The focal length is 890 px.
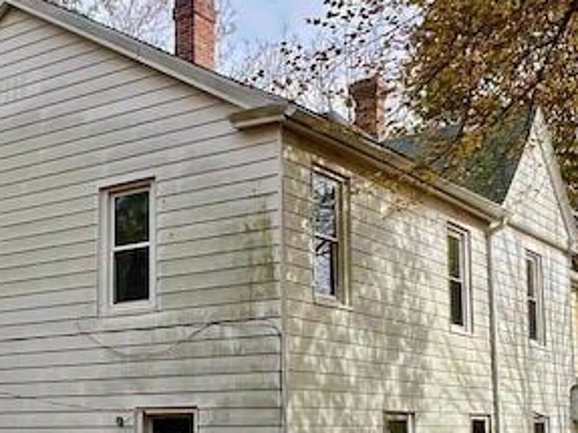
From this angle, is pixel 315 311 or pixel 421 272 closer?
pixel 315 311

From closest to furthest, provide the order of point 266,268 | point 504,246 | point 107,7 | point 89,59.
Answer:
1. point 266,268
2. point 89,59
3. point 504,246
4. point 107,7

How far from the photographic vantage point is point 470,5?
928cm

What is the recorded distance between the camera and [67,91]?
472 inches

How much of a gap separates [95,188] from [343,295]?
11.4ft

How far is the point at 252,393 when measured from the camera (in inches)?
381

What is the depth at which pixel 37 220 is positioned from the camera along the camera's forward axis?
1181cm

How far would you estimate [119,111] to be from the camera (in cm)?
1139

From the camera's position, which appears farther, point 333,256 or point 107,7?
point 107,7

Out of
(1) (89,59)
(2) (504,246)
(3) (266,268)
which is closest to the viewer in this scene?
(3) (266,268)

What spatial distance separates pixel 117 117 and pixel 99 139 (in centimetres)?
39

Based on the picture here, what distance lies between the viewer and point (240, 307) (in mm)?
9995

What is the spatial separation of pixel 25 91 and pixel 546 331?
11273mm

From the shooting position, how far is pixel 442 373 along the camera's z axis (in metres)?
13.6

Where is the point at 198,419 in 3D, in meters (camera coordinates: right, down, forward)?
(-1.03, 2.34, 9.99)

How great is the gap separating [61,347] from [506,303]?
8.51 m

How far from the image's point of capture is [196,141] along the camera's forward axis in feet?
35.0

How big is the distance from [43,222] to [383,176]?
458 cm

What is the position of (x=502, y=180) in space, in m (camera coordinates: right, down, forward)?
(3.81, -0.62, 16.70)

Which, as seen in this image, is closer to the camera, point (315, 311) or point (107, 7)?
point (315, 311)

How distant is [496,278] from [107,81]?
7922 mm

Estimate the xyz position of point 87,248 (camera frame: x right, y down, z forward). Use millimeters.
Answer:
(-2598, 410, 11244)

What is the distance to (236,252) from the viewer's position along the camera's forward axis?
33.3 ft
